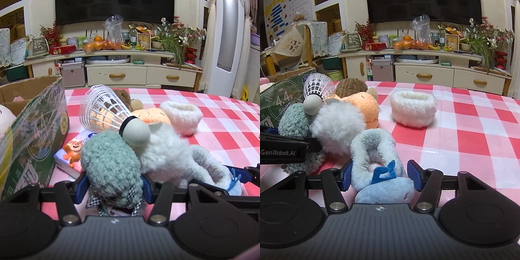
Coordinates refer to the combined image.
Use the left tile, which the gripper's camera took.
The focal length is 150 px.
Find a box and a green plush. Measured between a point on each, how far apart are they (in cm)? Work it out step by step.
Box: at (35, 128), depth ≈ 13.6 cm
Green plush: at (110, 168), depth ≈ 11.1 cm
Offset across the image ≈ 8.4 cm
Depth offset = 13.6 − 11.1 = 2.5 cm
Straight-line distance = √(offset across the image² + depth offset²) = √(8.4² + 2.5²) = 8.8 cm
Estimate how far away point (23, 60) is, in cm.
109.6
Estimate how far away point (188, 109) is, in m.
0.244
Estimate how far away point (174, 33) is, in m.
1.063
